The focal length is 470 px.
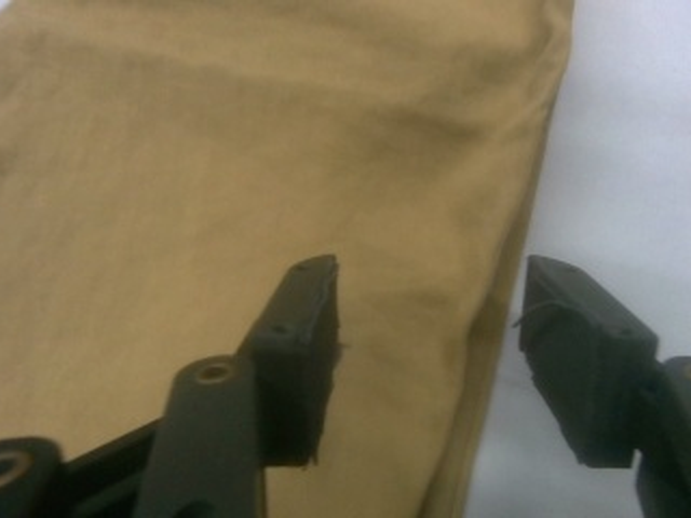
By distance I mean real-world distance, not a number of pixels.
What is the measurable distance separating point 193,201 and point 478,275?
0.252 ft

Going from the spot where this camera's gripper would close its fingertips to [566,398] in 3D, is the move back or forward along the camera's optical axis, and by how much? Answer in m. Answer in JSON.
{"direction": "back", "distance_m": 0.037}

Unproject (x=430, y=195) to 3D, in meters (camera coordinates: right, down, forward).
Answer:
(0.022, -0.016, 0.117)

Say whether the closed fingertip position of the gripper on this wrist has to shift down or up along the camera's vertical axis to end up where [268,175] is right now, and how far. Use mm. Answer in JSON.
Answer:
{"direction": "up", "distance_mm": 31}

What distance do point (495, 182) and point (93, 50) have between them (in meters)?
0.135

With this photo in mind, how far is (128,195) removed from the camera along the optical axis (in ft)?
0.441

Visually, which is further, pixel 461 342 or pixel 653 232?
pixel 653 232

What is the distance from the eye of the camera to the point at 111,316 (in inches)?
4.62

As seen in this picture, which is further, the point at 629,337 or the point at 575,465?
the point at 575,465

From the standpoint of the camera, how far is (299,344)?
2.73 inches

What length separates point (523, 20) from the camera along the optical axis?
5.46 inches

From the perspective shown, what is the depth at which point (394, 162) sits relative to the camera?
0.405 feet

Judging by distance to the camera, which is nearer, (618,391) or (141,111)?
(618,391)

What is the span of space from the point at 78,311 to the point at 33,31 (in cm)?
11.0

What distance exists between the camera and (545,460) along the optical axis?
0.347 feet

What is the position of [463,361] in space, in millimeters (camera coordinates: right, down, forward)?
(24, 21, 95)

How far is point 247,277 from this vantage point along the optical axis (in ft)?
0.380

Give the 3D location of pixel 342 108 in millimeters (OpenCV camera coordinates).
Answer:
(-1, -41, 128)

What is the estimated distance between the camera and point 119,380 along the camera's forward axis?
0.366ft

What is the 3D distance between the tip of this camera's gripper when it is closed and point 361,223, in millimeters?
24

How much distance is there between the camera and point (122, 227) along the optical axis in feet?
0.425

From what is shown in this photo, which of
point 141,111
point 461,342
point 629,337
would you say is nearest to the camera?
point 629,337

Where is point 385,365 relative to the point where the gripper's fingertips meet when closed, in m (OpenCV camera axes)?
(-0.010, 0.014, -0.012)

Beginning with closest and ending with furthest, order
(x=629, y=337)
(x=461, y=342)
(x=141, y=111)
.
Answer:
(x=629, y=337)
(x=461, y=342)
(x=141, y=111)

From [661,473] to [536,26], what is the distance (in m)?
0.128

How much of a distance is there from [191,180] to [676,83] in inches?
5.76

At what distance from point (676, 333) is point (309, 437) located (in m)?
0.098
